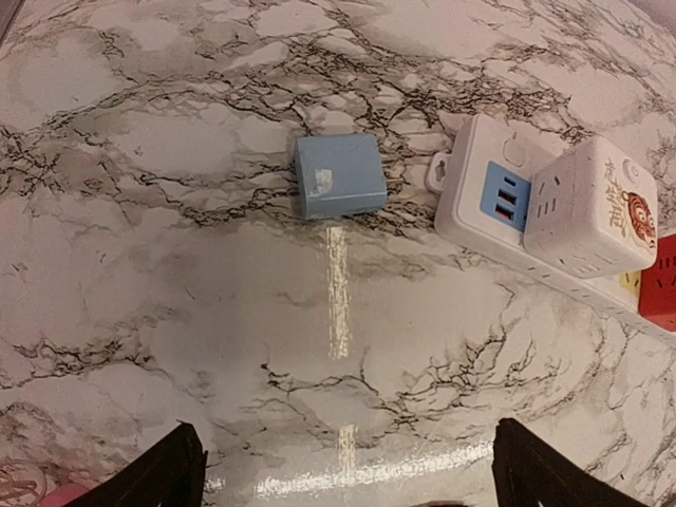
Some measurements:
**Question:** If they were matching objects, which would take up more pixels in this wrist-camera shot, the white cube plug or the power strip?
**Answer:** the white cube plug

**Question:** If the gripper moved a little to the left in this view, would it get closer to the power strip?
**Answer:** no

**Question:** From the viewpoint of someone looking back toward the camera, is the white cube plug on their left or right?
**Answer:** left

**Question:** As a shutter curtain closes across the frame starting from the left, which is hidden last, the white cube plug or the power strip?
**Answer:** the white cube plug

